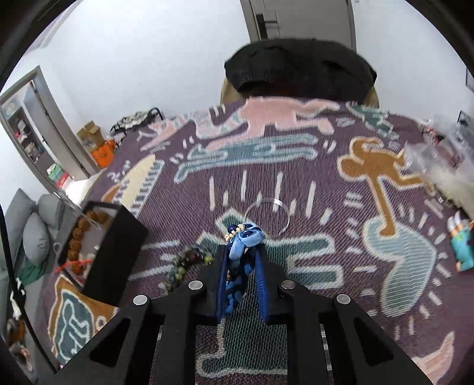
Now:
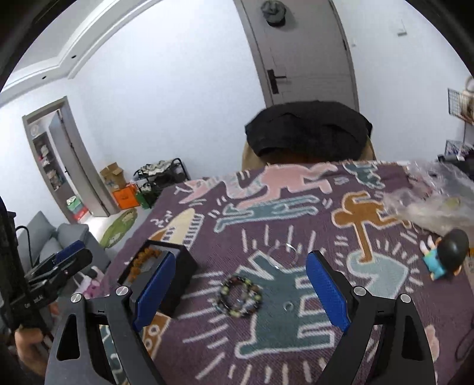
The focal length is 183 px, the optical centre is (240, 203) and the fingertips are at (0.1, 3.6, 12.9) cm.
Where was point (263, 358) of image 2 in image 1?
[236, 379]
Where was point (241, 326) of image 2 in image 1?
[205, 330]
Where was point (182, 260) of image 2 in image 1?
[120, 226]
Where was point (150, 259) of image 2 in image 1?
[91, 227]
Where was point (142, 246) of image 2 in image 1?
[84, 210]
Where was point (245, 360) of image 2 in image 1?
[211, 380]
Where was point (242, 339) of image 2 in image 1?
[205, 350]
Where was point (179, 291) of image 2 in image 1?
[125, 269]
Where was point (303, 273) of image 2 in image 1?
[299, 248]
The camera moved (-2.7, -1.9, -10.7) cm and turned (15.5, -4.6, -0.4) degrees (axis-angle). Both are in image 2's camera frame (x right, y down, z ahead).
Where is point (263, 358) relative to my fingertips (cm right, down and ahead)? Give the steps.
Match in image 1: (236, 379)
Lens distortion: too large to triangulate
Estimated depth ≈ 16.4 cm
Right of the camera ≈ 2.9 cm
Down from the camera ≈ 19.0 cm
From the fingertips = (right, down, depth) − fingertips = (2.9, 19.0, 16.4) − (0.1, 3.6, 12.9) = (2.8, 15.4, 3.5) cm
Would the fingertips close on that exact spot? no
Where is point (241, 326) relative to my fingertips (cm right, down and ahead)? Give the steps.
Match in image 1: (205, 330)
Lens distortion: large, but it mostly cancels out here
Corrected for the turn = (205, 330) rotated by (-15.5, 4.6, 0.4) degrees = (211, 420)
Parallax in y = 420 − 326 = 94 px
Pixels from centre = 420 − 203 = 217 px
Depth = (focal length × move down − pixels from centre × move ahead) ÷ parallax = (183 × (-1.9) − 217 × (-10.7)) ÷ 94 = (-347.7 − (-2321.9)) ÷ 94 = 1974.2 ÷ 94 = 21.0 cm
Right of the camera ≈ 0.2 cm
Down from the camera ≈ 16.8 cm
From the fingertips = (right, down, depth) − fingertips = (0.2, 16.8, 21.0) − (0.1, 3.6, 12.9) = (0.1, 13.2, 8.1) cm
Would the fingertips close on that exact spot? no
